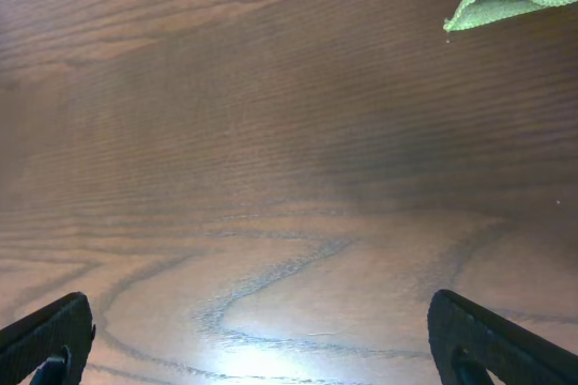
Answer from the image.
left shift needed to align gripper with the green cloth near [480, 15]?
No.
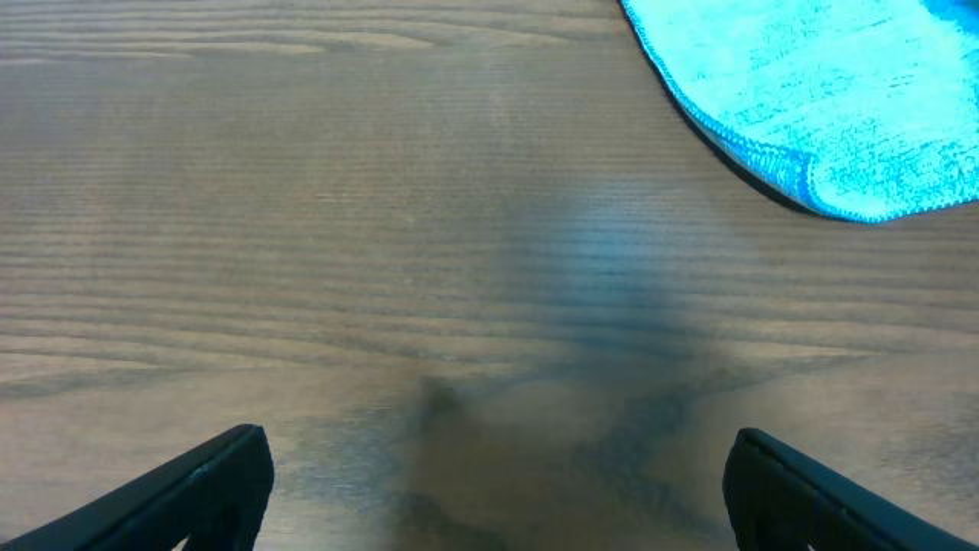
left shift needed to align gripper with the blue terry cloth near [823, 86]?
No.
